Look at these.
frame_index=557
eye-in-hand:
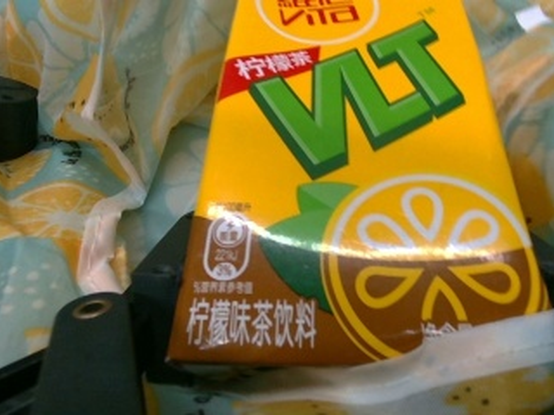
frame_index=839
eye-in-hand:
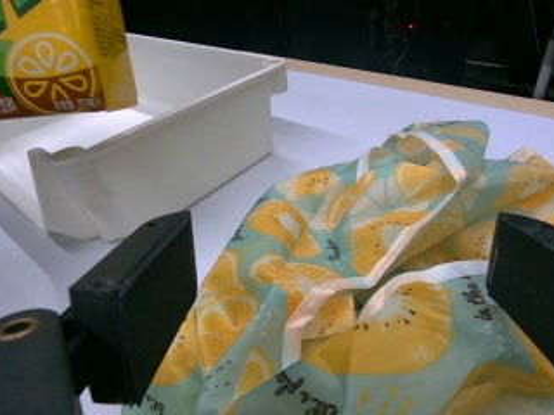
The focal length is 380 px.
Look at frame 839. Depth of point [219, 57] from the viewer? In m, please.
Approximately 0.361 metres.
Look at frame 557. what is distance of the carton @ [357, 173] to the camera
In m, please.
Approximately 0.066 metres.
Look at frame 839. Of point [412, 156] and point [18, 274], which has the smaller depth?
Point [412, 156].
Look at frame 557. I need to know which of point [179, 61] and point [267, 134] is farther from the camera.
Point [179, 61].
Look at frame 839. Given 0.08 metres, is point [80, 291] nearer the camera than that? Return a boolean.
True
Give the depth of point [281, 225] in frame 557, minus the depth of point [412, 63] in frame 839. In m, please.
-1.892 metres.
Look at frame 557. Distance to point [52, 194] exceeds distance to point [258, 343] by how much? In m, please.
Approximately 0.055 metres.
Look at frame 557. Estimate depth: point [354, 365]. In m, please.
Approximately 0.056 metres.
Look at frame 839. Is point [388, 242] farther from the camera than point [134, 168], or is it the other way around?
Point [134, 168].
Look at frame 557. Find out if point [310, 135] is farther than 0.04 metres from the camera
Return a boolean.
True
